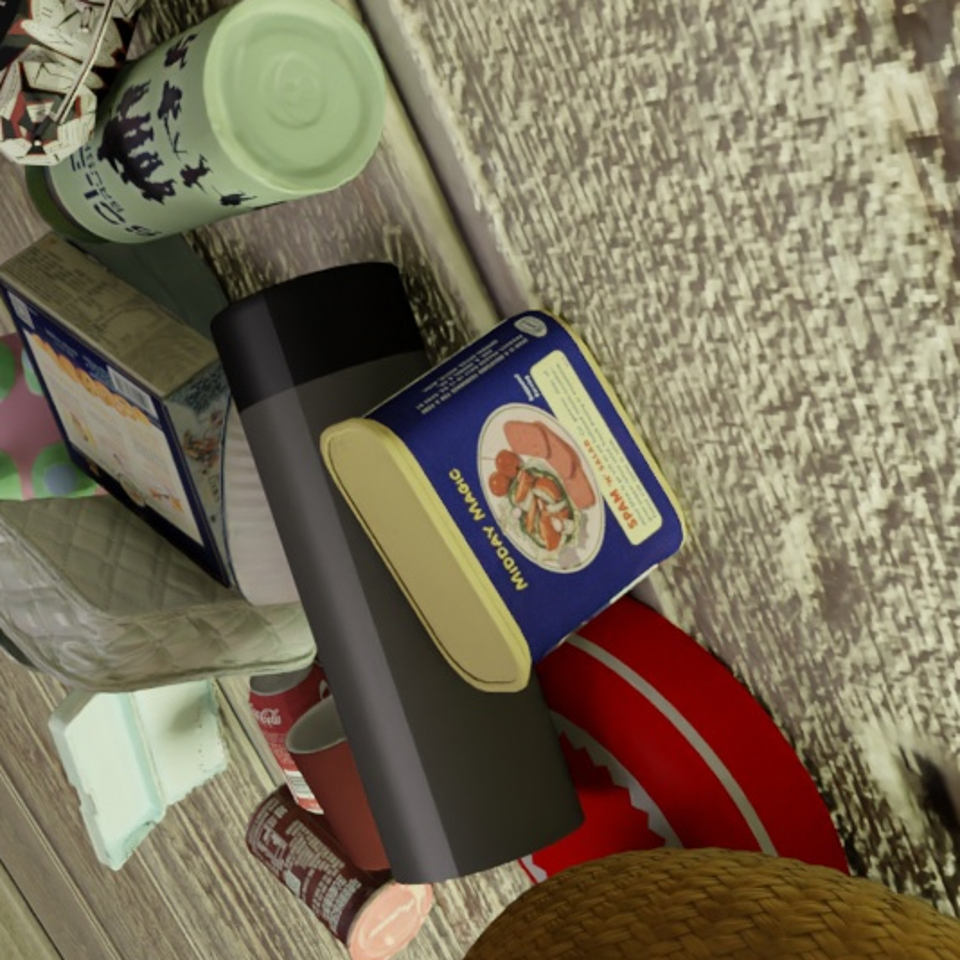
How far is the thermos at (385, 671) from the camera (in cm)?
67.6
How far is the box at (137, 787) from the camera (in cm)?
122.7
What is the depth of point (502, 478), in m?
0.590
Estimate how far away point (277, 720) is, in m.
1.009
